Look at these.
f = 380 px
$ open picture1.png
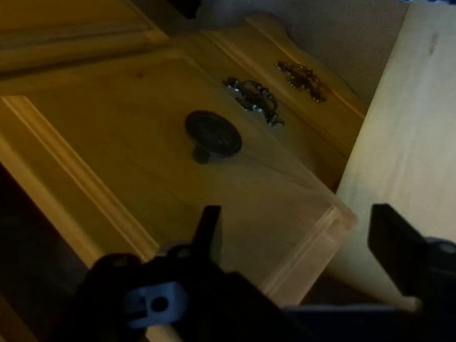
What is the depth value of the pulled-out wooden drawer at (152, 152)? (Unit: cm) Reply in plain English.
The camera is 20.6 centimetres from the pulled-out wooden drawer at (152, 152).

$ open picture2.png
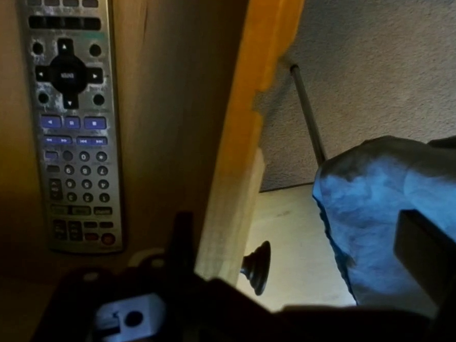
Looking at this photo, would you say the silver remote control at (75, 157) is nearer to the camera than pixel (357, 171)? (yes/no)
yes

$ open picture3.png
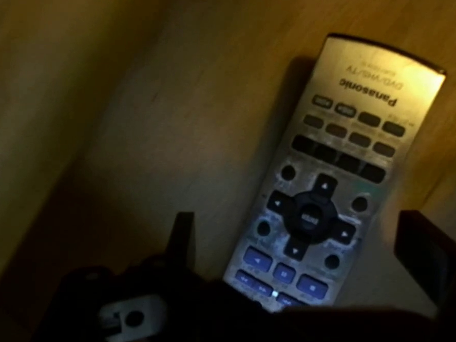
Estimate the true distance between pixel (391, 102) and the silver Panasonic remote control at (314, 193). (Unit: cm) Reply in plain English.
Looks like 4.7 centimetres.

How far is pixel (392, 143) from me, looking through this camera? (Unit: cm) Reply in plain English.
Its depth is about 15.2 centimetres.

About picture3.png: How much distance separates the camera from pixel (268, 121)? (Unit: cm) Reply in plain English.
It's roughly 19.0 centimetres from the lens.

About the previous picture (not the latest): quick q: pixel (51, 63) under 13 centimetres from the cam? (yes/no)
no

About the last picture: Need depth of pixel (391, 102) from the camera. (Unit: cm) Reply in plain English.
15.2 centimetres or so.

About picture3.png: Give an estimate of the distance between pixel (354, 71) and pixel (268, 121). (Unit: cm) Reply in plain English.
Roughly 4.9 centimetres.

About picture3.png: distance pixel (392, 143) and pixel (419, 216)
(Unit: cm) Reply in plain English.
Somewhere around 3.1 centimetres.

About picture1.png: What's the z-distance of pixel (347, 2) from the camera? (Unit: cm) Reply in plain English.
Close to 70.5 centimetres.

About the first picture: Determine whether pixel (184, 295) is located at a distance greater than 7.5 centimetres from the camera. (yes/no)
yes

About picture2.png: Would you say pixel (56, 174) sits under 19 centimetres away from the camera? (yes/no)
no

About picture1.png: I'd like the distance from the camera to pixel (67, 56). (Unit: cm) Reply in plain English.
22.2 centimetres.

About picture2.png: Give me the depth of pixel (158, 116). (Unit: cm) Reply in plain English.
24.1 centimetres or so.

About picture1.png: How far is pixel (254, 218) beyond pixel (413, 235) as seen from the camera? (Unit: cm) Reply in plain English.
7.8 centimetres, approximately.

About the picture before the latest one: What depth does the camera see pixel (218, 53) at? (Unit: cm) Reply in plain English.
It's 23.0 centimetres away.

